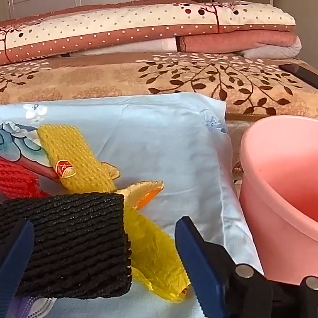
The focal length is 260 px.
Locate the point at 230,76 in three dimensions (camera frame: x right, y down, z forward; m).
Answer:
(0.154, -0.167, 0.499)

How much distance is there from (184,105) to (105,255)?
1.008 ft

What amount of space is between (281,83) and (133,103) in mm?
321

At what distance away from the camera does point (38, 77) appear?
1.747ft

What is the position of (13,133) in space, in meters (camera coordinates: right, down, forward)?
(-0.124, -0.022, 0.193)

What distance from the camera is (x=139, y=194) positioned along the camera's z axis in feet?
0.724

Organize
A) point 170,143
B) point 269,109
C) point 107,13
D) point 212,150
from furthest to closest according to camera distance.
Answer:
point 107,13, point 269,109, point 170,143, point 212,150

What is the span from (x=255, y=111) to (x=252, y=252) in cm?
32.9

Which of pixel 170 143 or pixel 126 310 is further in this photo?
pixel 170 143

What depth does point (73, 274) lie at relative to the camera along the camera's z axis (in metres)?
0.118

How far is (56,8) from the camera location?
224.3cm

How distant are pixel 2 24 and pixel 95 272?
6.275 feet

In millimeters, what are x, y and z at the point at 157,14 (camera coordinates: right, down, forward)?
(10, -365, 580)

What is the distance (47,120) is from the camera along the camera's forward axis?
1.209ft

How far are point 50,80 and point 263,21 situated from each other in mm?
563

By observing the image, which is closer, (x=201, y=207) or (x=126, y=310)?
(x=126, y=310)

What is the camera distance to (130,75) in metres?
0.506

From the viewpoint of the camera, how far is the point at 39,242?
0.134 meters

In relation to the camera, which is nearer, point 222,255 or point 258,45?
point 222,255

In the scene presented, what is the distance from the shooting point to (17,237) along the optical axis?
3.39 inches

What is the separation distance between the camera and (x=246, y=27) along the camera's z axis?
0.592 meters

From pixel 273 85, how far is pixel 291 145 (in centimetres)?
20.3

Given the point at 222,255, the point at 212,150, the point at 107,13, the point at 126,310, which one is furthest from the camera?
the point at 107,13
